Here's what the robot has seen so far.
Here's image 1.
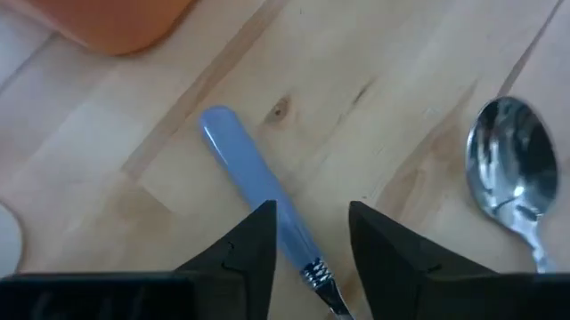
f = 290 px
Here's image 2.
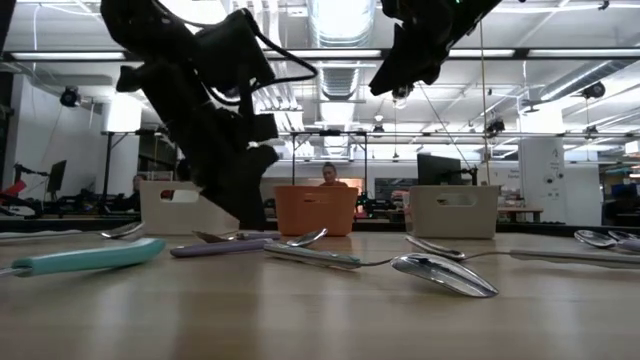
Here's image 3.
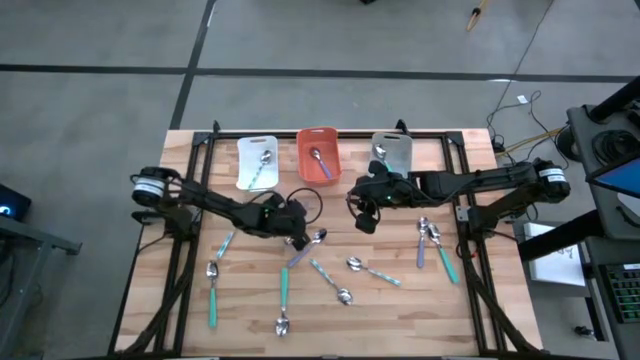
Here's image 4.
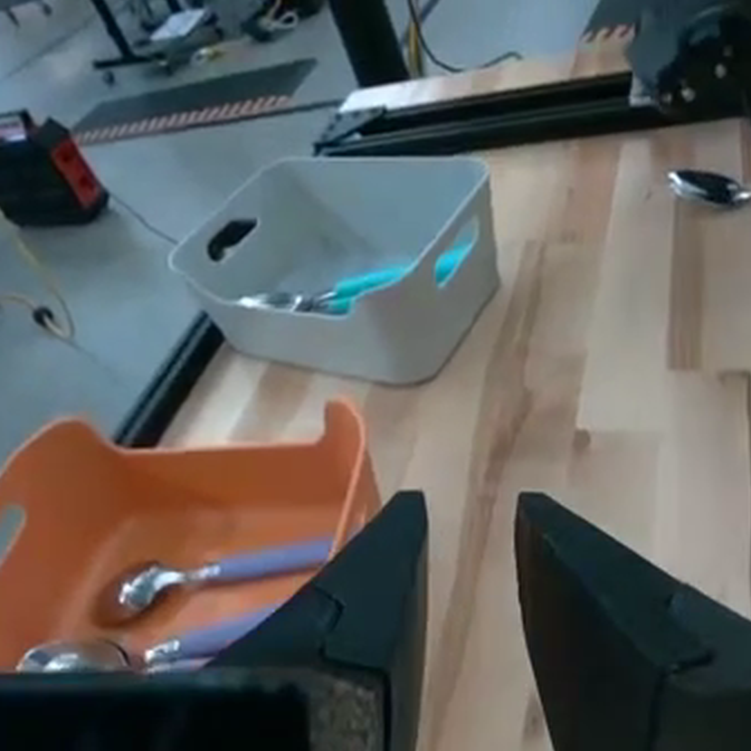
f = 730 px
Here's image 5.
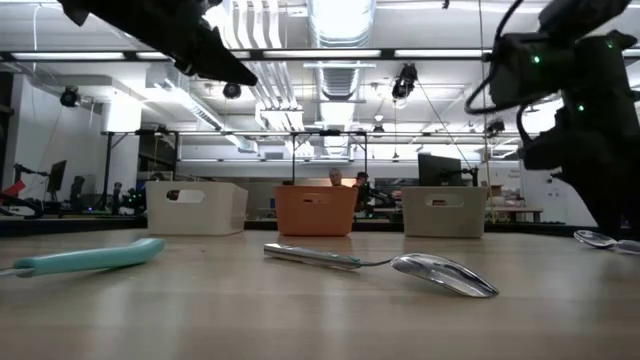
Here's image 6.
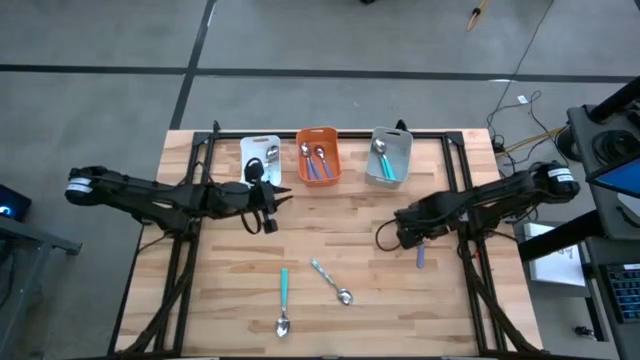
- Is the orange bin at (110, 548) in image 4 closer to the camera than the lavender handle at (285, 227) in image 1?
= no
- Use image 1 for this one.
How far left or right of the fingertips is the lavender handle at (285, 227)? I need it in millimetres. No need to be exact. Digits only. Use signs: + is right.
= -11
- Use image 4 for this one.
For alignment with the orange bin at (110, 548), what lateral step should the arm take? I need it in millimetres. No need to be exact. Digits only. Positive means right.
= -180
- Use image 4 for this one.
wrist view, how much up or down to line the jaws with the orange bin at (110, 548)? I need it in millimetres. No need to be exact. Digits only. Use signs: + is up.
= -167
